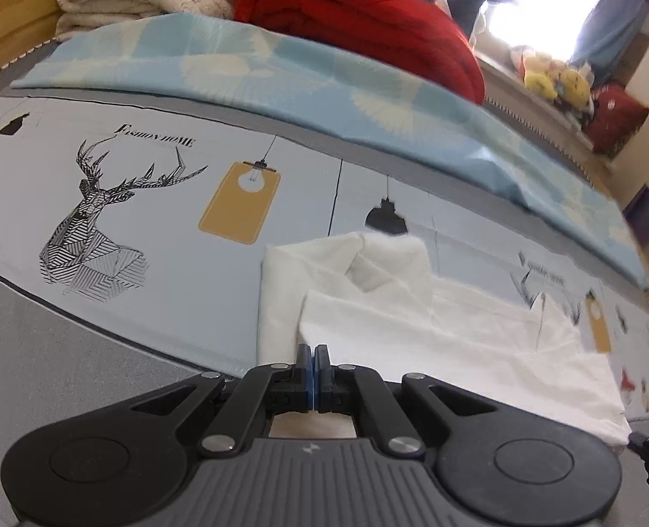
When the light blue blanket at (279, 71) and the printed bedsheet at (160, 228) are compared by distance to the camera, the closer is the printed bedsheet.
Seen from the camera, the red blanket at (364, 28) lies at a depth of 501 millimeters.
The actual distance between the printed bedsheet at (160, 228) and the red blanket at (364, 28) is close to 546 millimeters.
The photo places pixel (164, 36) at a depth of 458 millimeters.
The z-distance from the camera to pixel (458, 182) is 507 millimeters.
The camera sees pixel (363, 456) at a depth of 56 millimeters.
Checking pixel (58, 342) against pixel (514, 110), the one with less depth is pixel (58, 342).
The scene depth at pixel (375, 304) is 259 millimeters.
